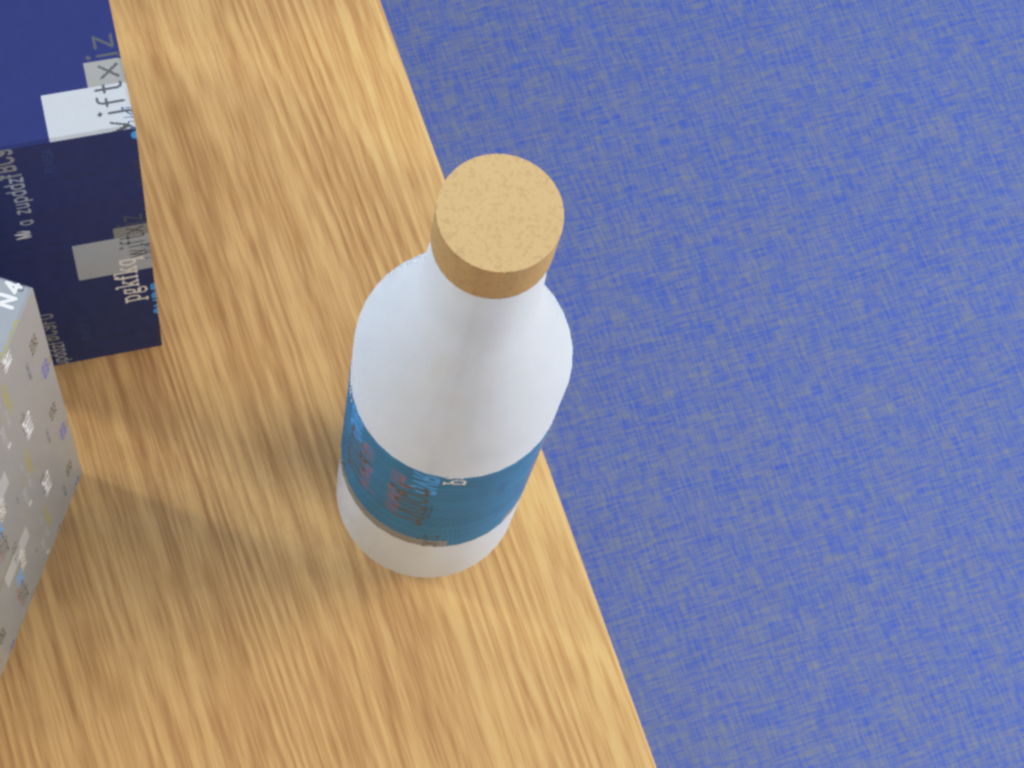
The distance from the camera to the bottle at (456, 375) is 54.7 centimeters.
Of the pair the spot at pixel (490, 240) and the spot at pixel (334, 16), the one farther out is the spot at pixel (334, 16).
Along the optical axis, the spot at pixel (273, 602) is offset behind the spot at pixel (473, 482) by 9.4 centimeters.
